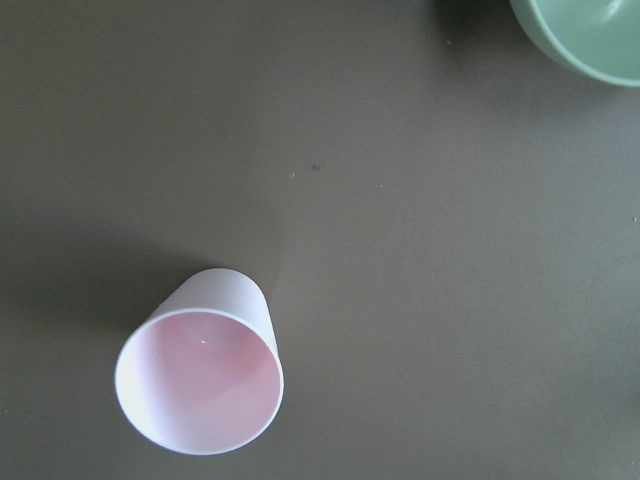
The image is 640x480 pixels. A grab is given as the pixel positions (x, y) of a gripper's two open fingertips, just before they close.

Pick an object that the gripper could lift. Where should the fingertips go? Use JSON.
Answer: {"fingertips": [[119, 333], [294, 373]]}

